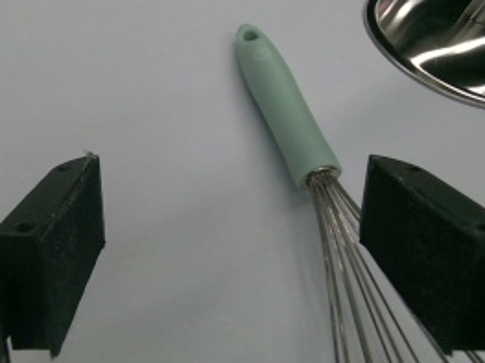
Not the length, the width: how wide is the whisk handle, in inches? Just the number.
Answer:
0.9
